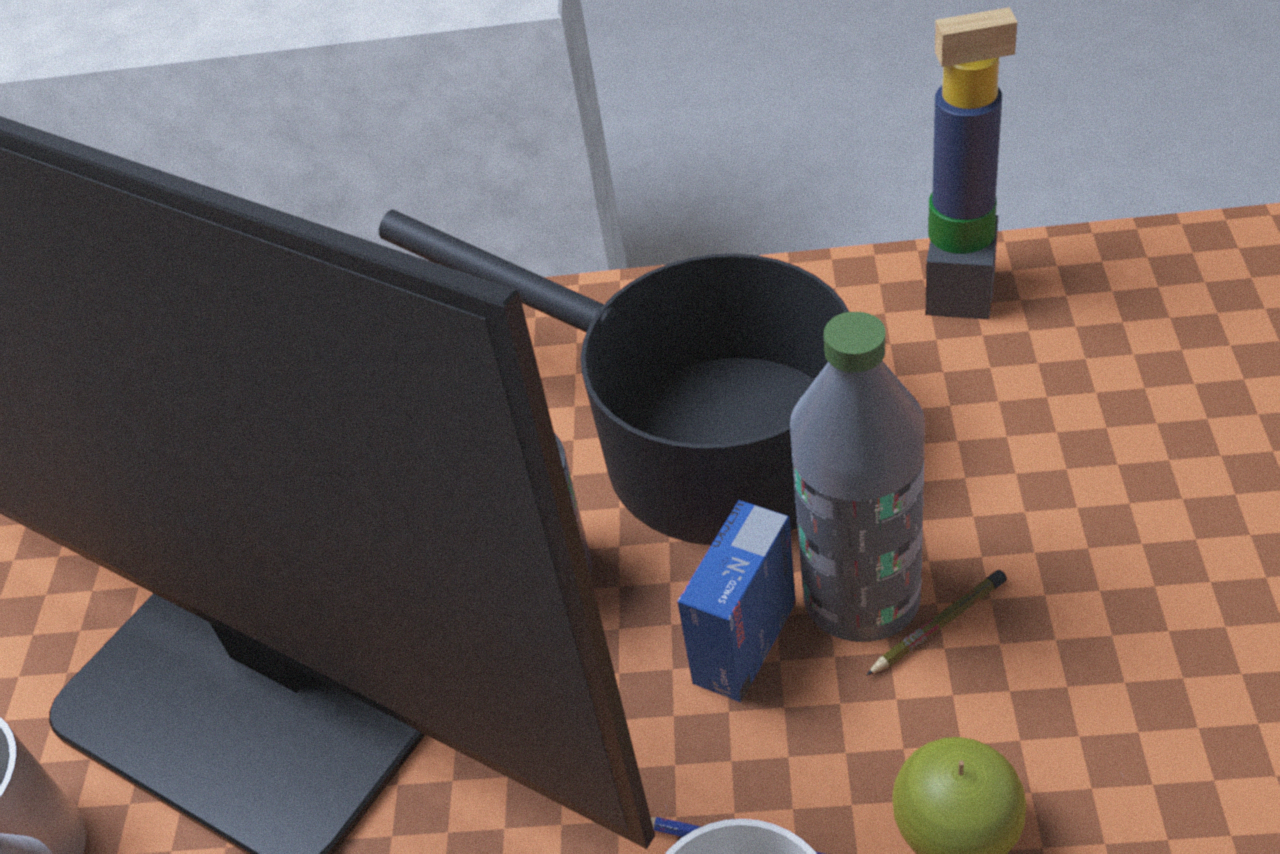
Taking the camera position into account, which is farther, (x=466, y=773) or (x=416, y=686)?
(x=466, y=773)

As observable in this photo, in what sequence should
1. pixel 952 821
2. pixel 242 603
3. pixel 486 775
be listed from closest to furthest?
1. pixel 952 821
2. pixel 242 603
3. pixel 486 775

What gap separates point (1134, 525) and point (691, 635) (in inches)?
11.29

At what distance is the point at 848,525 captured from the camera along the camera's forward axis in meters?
0.775

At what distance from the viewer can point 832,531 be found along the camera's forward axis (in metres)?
0.785

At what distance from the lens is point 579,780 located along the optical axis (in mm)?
686

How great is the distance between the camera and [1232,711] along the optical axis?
79.4 cm

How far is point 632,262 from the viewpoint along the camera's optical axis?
2526 mm

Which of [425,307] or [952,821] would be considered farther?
[952,821]

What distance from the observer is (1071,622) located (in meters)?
0.844

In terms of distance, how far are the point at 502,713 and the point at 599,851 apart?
148 millimetres

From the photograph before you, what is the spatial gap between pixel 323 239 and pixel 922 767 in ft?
1.384

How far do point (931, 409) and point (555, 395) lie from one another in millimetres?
258

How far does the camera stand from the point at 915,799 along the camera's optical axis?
0.725 m

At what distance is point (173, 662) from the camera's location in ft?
2.933

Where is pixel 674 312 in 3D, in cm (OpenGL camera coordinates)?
(2.3, 7.7, -98.2)

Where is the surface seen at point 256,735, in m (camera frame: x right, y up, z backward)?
(-0.223, -0.179, -0.850)
